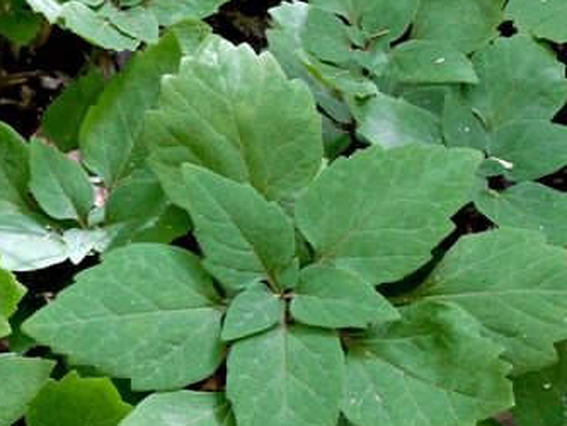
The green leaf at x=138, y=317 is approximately 5.2 centimeters in width.
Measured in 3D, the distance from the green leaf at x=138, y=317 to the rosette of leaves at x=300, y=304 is 5.9 centimeters.
